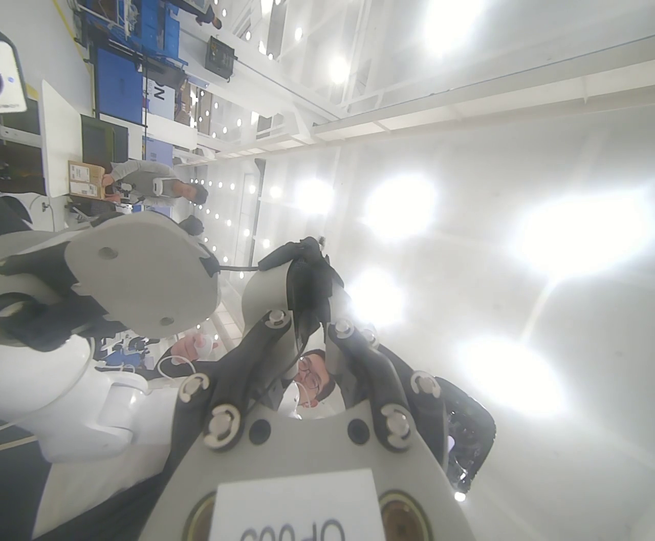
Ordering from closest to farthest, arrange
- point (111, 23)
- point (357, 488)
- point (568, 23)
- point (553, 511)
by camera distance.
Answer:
point (357, 488) → point (568, 23) → point (553, 511) → point (111, 23)

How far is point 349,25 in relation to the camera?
173.63 inches

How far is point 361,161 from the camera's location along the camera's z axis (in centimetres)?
476.4

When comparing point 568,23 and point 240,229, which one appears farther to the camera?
point 240,229

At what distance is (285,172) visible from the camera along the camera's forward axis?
5976mm

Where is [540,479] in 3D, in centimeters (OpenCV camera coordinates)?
(296.5, 276.7, 300.1)

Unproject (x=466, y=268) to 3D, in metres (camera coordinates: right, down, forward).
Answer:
(2.369, -0.011, 3.557)

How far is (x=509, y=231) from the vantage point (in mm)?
3176

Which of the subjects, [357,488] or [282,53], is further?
[282,53]

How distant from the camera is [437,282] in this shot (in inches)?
152.31

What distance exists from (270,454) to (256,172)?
23.445 feet

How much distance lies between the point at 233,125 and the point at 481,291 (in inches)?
279.40

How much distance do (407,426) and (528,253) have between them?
163.22 inches

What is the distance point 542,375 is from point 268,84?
7045mm

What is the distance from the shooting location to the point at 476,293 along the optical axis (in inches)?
137.67

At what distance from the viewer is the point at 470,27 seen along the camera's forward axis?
3.018 m

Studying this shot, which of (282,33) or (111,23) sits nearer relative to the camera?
(111,23)

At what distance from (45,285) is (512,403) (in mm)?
4715

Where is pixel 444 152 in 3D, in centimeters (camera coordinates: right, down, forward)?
(207.5, -186.5, 365.8)

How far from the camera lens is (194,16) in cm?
407.2

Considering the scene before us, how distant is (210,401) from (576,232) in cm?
422.6

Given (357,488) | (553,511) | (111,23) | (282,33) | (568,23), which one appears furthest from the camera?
(282,33)

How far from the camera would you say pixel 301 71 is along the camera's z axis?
5174 millimetres
